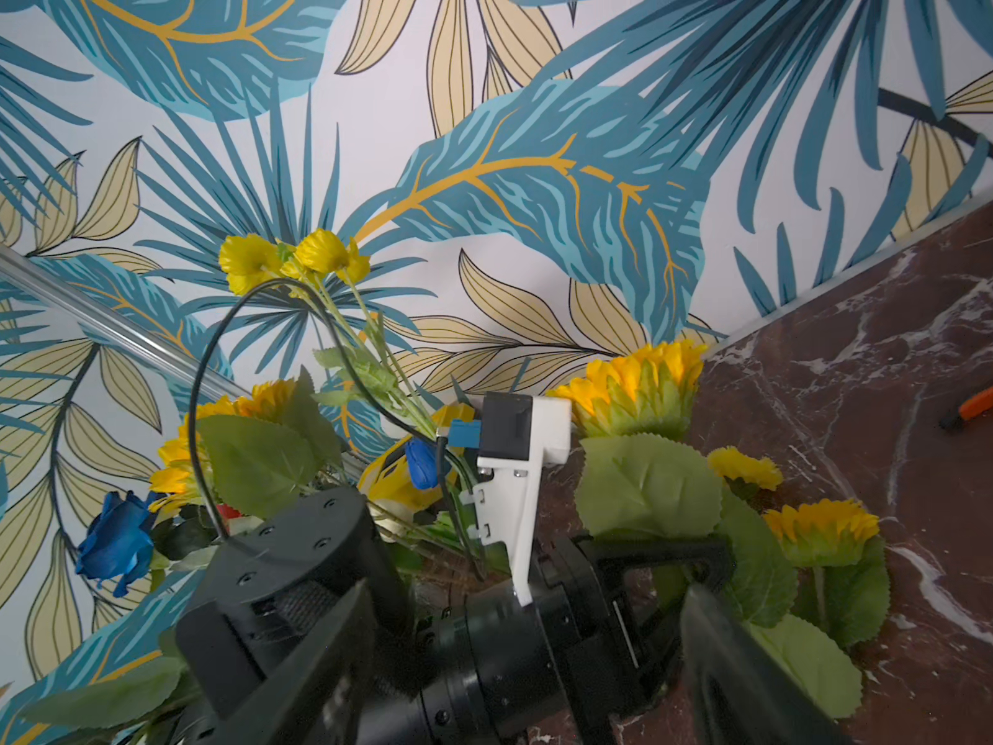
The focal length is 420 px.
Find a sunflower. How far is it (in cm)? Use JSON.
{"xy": [825, 531], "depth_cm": 32.6}
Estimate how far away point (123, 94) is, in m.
0.537
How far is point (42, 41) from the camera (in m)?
0.509
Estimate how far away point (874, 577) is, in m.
0.321
